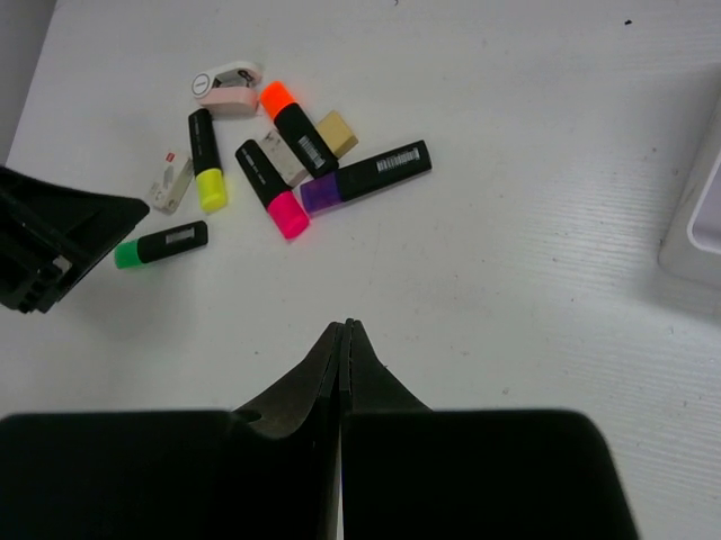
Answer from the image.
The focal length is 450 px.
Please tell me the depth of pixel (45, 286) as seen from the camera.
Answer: 10.8 in.
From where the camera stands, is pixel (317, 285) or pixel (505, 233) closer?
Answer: Pixel (505, 233).
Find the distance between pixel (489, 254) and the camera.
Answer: 12.0 in.
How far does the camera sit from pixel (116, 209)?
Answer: 12.5 in.
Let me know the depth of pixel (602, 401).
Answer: 10.4 in.
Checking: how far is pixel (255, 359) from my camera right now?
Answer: 14.4 in.
